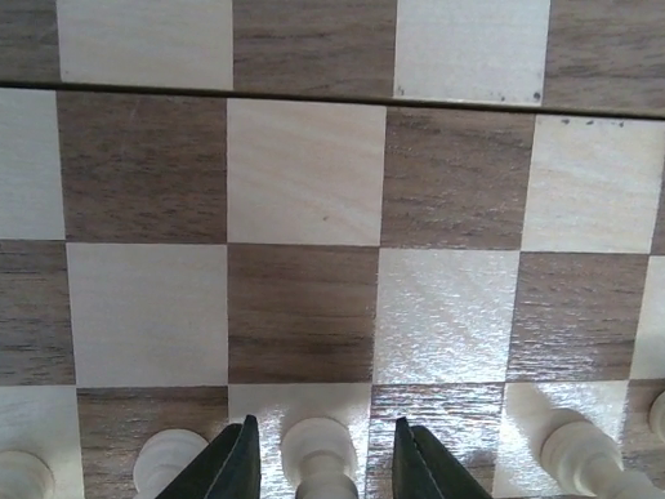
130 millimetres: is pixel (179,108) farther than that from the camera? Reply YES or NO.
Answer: NO
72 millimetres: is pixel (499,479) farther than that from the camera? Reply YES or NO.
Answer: YES
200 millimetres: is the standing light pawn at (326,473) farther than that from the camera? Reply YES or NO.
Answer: NO
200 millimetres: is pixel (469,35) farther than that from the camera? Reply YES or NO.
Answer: NO
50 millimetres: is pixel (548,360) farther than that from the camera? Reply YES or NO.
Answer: YES
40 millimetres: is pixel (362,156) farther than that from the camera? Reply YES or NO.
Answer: YES
